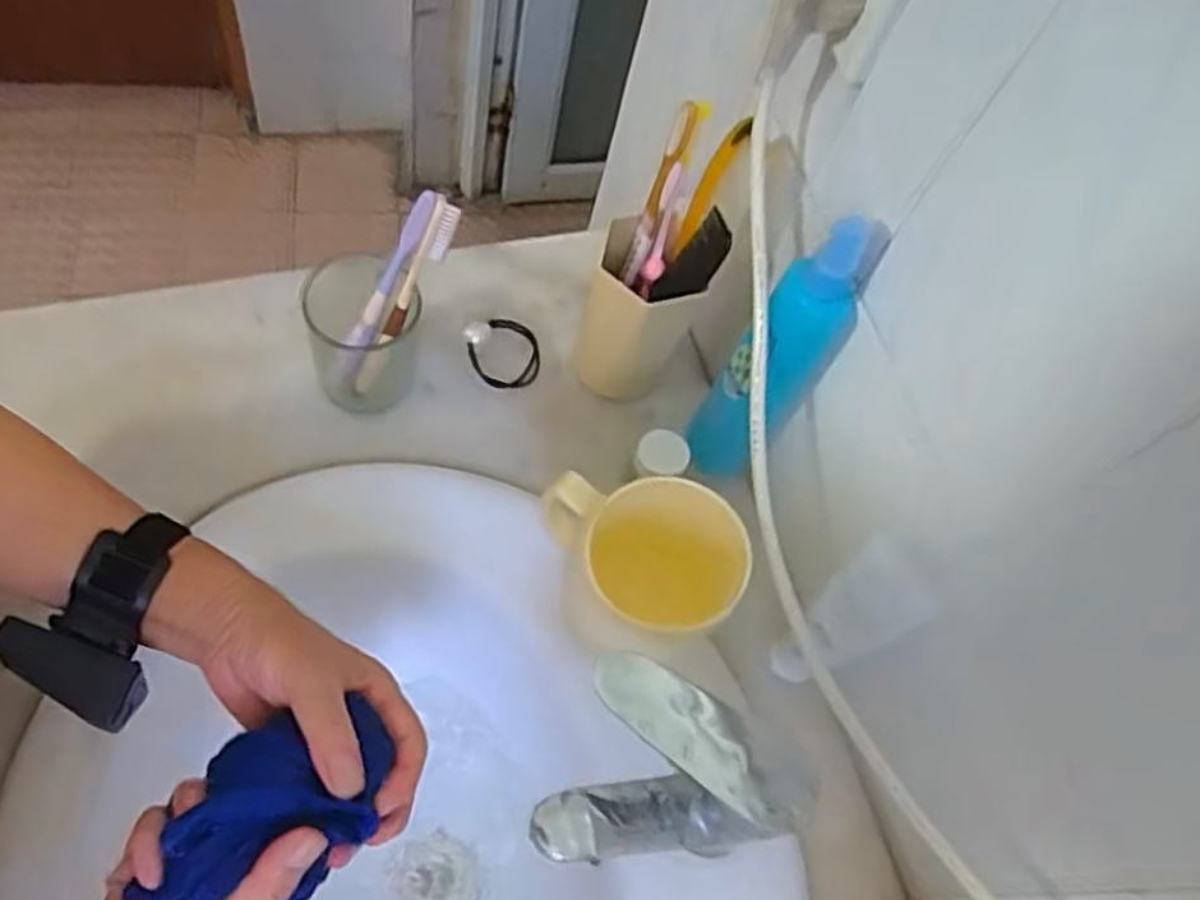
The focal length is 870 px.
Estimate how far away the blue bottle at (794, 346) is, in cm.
49.5
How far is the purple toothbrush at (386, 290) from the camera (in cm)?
55.0
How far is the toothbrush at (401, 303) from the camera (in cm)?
54.5
